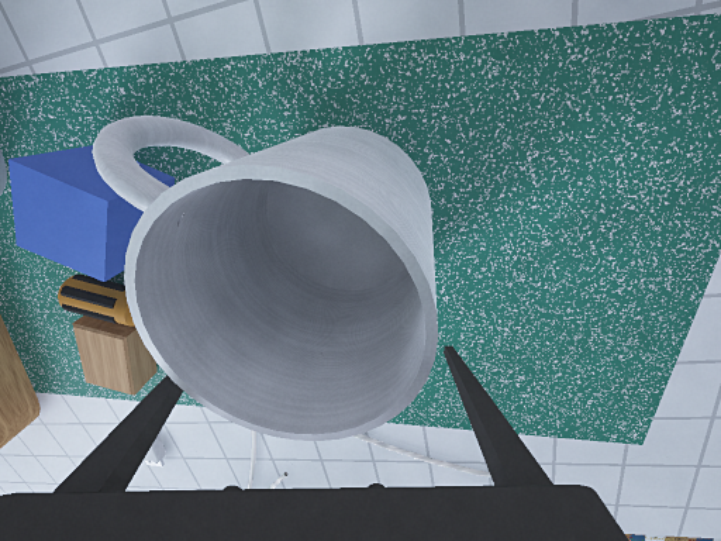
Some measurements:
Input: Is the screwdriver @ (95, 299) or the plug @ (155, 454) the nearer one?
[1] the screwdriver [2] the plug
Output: [1] the screwdriver
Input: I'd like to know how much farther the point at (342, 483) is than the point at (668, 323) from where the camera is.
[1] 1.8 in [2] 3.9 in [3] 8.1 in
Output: [2] 3.9 in
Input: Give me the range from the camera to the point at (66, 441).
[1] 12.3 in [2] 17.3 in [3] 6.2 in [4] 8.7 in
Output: [1] 12.3 in
